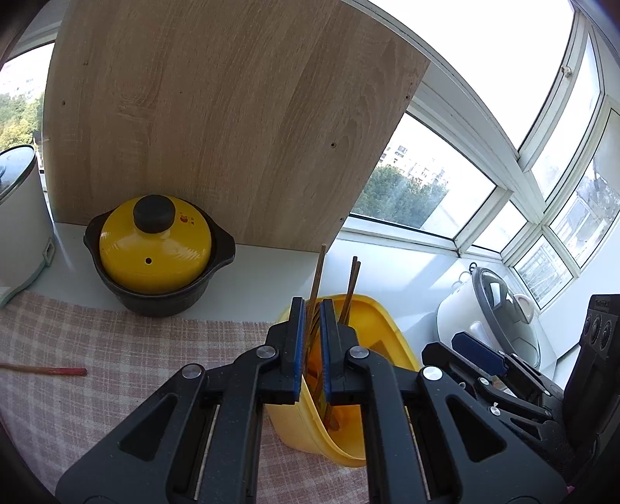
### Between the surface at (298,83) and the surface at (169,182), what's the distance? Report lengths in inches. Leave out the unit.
8.6

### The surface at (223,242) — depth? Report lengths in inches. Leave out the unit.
11.1

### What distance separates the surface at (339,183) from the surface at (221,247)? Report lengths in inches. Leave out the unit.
8.3

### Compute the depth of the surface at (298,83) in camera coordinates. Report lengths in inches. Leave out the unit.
9.9

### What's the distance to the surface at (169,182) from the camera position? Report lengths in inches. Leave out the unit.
11.2

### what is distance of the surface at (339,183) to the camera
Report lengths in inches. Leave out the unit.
14.8

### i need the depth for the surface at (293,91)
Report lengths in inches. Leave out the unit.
10.1

